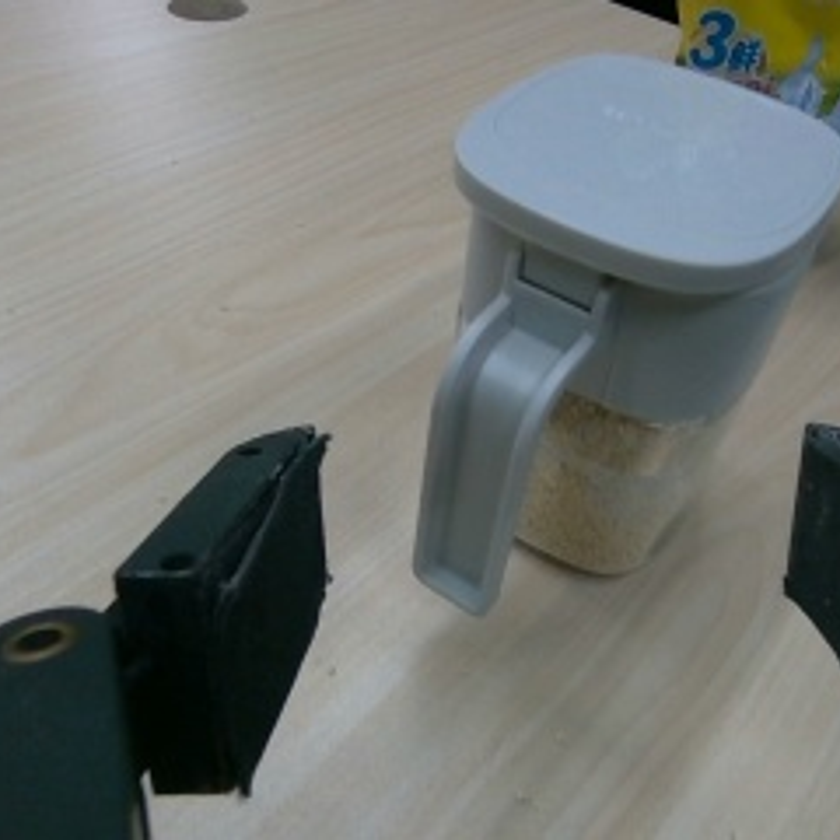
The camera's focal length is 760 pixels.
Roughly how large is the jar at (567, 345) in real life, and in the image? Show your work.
Actual size ≈ 14.1 cm
Opposite edges: (453, 600), (691, 71)
Size in the image = √((691 - 453)² + (600 - 71)²) = 580 px
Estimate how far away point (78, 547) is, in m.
0.21
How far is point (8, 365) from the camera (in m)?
0.26
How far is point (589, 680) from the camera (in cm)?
19.9
